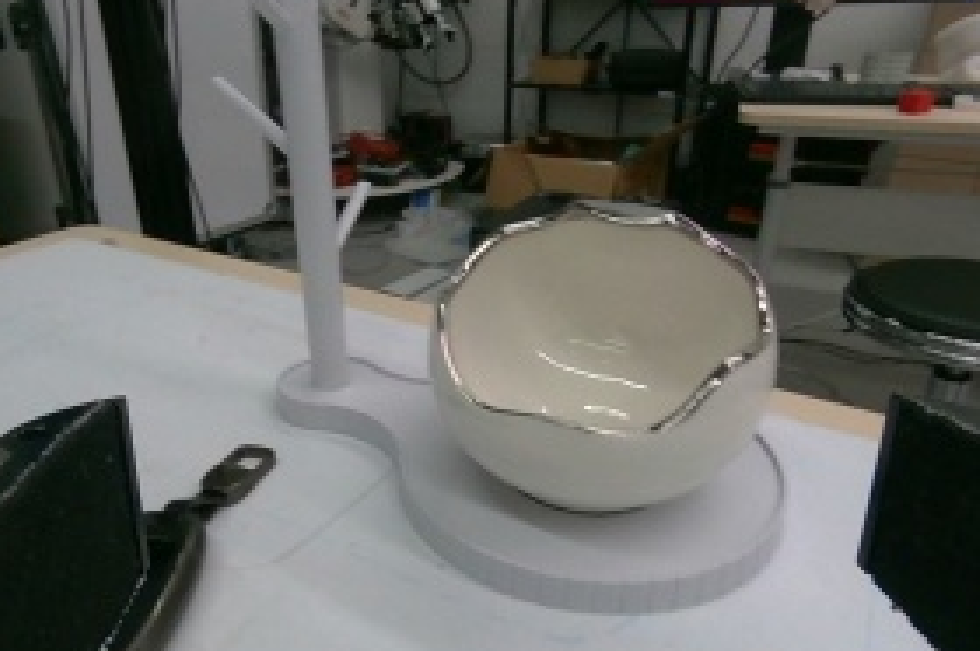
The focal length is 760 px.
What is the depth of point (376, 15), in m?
3.091
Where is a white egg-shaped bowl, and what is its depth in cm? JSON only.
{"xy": [603, 334], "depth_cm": 35.0}
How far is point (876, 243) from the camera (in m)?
1.771
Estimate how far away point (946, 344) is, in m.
0.990
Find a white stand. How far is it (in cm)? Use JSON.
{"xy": [663, 558], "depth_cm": 28.2}
